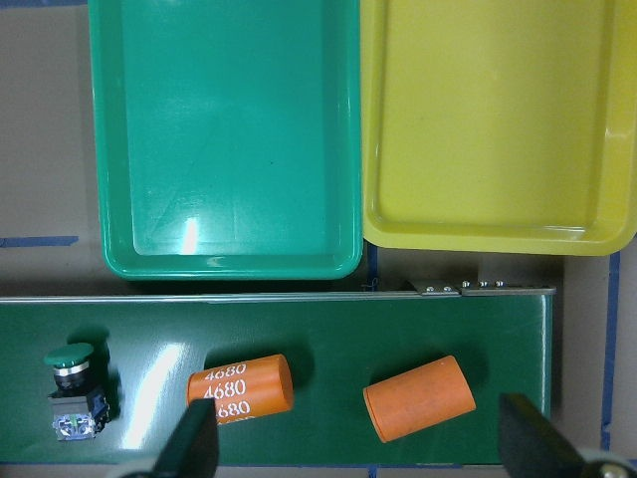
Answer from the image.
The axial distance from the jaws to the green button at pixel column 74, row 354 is 23.5 cm.
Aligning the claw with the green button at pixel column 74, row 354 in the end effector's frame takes 22.7 cm to the left and 6.9 cm down.
